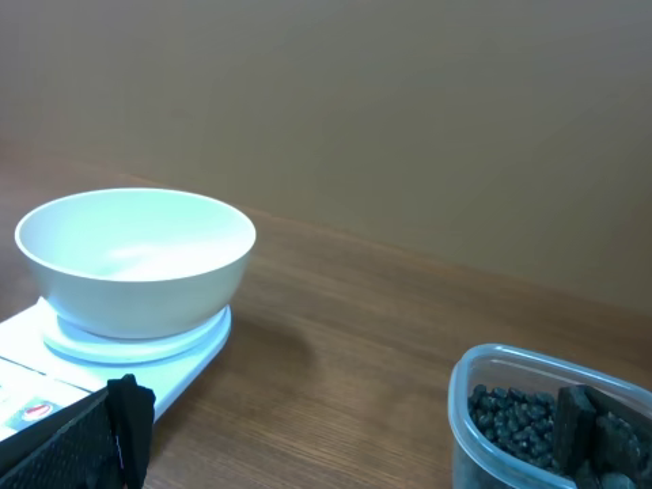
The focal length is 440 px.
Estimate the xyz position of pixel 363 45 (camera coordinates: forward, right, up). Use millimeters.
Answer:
(555, 48, 253)

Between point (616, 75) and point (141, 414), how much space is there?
0.577m

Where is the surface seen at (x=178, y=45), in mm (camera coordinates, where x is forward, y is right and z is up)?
(639, -209, 284)

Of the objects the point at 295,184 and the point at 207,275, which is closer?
the point at 207,275

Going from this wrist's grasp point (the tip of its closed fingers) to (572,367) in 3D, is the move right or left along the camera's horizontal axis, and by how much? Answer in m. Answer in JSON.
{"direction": "right", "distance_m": 0.177}

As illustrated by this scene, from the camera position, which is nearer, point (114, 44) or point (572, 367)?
point (572, 367)

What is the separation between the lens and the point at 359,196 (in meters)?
0.634

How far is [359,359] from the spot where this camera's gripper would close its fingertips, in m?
0.318

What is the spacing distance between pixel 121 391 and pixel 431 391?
32.9cm

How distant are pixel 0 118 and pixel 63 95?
0.505 ft

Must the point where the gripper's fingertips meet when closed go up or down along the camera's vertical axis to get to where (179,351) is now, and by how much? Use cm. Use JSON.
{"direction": "down", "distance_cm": 4.5}

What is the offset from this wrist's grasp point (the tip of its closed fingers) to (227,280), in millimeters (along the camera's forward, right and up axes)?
(234, -77, 8)

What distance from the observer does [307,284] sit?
1.676ft

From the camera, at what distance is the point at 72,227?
0.379 meters

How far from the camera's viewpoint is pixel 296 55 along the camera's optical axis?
23.15 inches

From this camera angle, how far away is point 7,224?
1.763 feet

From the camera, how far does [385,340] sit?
43.4 cm

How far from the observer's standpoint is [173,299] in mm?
303

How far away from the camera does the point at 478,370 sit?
0.313 meters

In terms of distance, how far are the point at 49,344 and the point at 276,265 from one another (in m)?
0.258

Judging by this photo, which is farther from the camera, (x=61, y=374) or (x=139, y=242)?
(x=139, y=242)

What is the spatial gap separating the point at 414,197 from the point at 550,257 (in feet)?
0.658

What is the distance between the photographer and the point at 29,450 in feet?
0.225

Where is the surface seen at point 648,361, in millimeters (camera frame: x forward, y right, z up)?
(462, 358, -130)

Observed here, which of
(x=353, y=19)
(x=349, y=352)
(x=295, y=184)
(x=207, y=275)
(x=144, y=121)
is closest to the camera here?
(x=207, y=275)

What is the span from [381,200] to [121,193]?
0.341 metres

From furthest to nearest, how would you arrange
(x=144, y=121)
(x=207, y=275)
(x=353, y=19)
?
(x=144, y=121)
(x=353, y=19)
(x=207, y=275)
